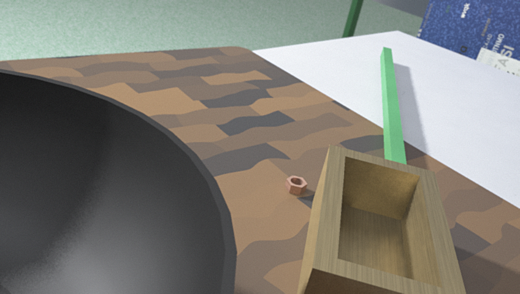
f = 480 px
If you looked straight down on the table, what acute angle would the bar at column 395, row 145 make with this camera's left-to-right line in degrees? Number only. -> 78
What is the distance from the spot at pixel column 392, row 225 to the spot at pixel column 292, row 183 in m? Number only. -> 0.05
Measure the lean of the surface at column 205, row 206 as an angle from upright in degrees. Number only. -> 9
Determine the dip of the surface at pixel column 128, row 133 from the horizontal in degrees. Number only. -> 81
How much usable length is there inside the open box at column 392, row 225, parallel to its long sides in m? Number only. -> 0.07
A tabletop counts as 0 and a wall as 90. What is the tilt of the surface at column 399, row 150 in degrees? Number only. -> 0
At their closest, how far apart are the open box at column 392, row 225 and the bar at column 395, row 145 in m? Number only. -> 0.03
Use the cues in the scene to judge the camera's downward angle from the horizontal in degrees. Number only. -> 29
